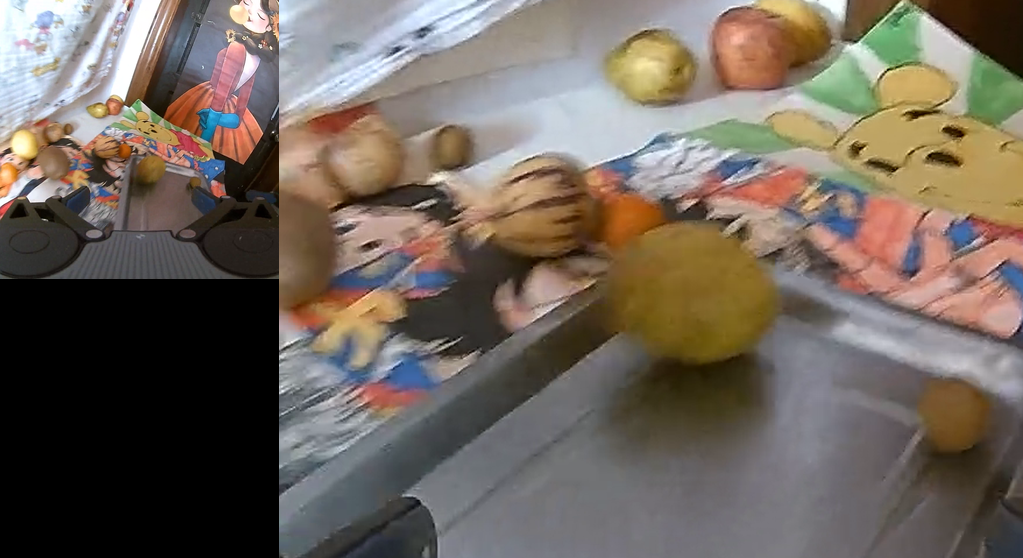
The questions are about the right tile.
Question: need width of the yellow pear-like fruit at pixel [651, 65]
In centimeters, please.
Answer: about 5.6 cm

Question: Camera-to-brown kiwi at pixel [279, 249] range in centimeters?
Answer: about 34.2 cm

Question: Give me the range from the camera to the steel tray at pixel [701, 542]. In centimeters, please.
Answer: about 26.4 cm

